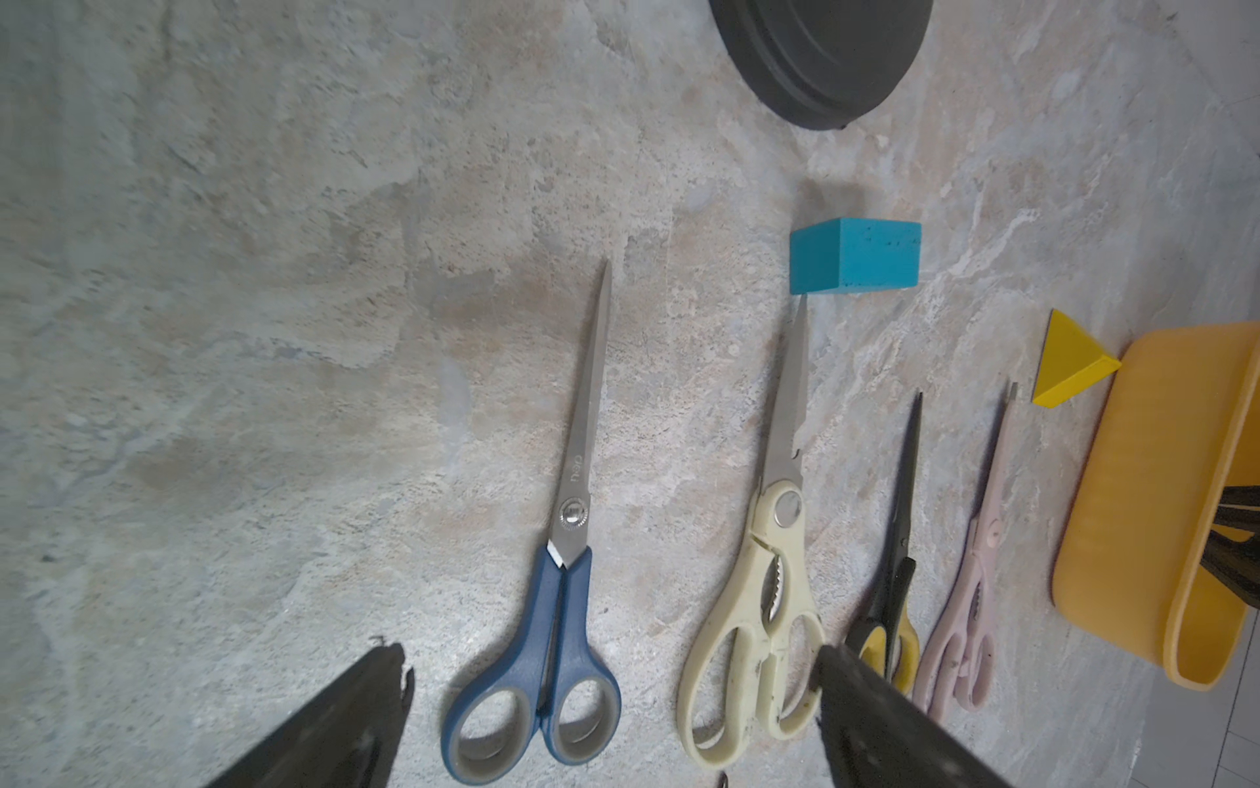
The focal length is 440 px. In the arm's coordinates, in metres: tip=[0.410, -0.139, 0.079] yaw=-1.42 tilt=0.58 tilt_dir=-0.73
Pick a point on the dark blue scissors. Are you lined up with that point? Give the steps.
Dark blue scissors: pixel (540, 671)
Spot straight below the gripper: (529, 546)
Offset right in the picture ≈ 0.001 m
Offset up in the picture ≈ -0.040 m
Picture right, in the arm's axes = (cos(yaw), sin(yaw)) = (cos(-1.42), sin(-1.42)) = (0.150, -0.989)
Picture up, in the arm's axes = (-sin(yaw), cos(yaw)) = (0.989, 0.150)
Move = offset right × picture right + offset up × picture up = 0.001 × (0.150, -0.989) + (-0.040) × (0.989, 0.150) = (-0.039, -0.007) m
Goal = tip + move = (0.410, -0.139) + (-0.039, -0.007) = (0.371, -0.146) m
Distance to move = √((-0.039)² + (-0.007)²) = 0.040 m
Lined up (within 0.02 m)? 0.040 ≥ 0.02, so no
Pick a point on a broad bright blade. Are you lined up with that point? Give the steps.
Broad bright blade: pixel (571, 510)
Spot straight below the gripper: (529, 546)
Offset right in the picture ≈ 0.014 m
Offset up in the picture ≈ 0.011 m
Picture right, in the arm's axes = (cos(yaw), sin(yaw)) = (cos(-1.42), sin(-1.42)) = (0.150, -0.989)
Picture up, in the arm's axes = (-sin(yaw), cos(yaw)) = (0.989, 0.150)
Move = offset right × picture right + offset up × picture up = 0.014 × (0.150, -0.989) + 0.011 × (0.989, 0.150) = (0.013, -0.012) m
Goal = tip + move = (0.410, -0.139) + (0.013, -0.012) = (0.423, -0.151) m
Distance to move = √(0.013² + (-0.012)²) = 0.018 m
Lined up (within 0.02 m)? 0.018 < 0.02, so yes
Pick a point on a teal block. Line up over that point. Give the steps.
Teal block: pixel (850, 255)
Spot straight below the gripper: (529, 546)
Offset right in the picture ≈ 0.119 m
Offset up in the picture ≈ 0.097 m
Picture right, in the arm's axes = (cos(yaw), sin(yaw)) = (cos(-1.42), sin(-1.42)) = (0.150, -0.989)
Picture up, in the arm's axes = (-sin(yaw), cos(yaw)) = (0.989, 0.150)
Move = offset right × picture right + offset up × picture up = 0.119 × (0.150, -0.989) + 0.097 × (0.989, 0.150) = (0.114, -0.103) m
Goal = tip + move = (0.410, -0.139) + (0.114, -0.103) = (0.524, -0.242) m
Distance to move = √(0.114² + (-0.103)²) = 0.154 m
Lined up before the move (within 0.02 m)? 0.154 ≥ 0.02, so no
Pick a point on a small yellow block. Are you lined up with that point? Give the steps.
Small yellow block: pixel (1078, 362)
Spot straight below the gripper: (529, 546)
Offset right in the picture ≈ 0.345 m
Offset up in the picture ≈ 0.058 m
Picture right, in the arm's axes = (cos(yaw), sin(yaw)) = (cos(-1.42), sin(-1.42)) = (0.150, -0.989)
Picture up, in the arm's axes = (-sin(yaw), cos(yaw)) = (0.989, 0.150)
Move = offset right × picture right + offset up × picture up = 0.345 × (0.150, -0.989) + 0.058 × (0.989, 0.150) = (0.109, -0.333) m
Goal = tip + move = (0.410, -0.139) + (0.109, -0.333) = (0.519, -0.472) m
Distance to move = √(0.109² + (-0.333)²) = 0.350 m
Lined up (within 0.02 m)? 0.350 ≥ 0.02, so no
